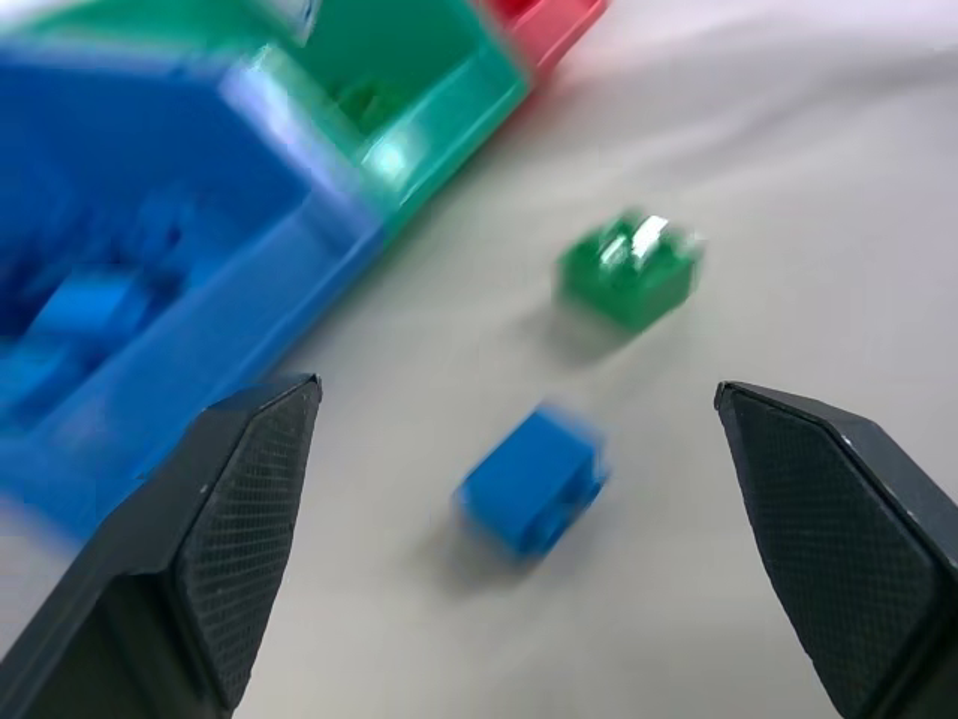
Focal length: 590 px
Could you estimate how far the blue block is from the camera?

138 mm

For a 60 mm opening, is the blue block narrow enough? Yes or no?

yes

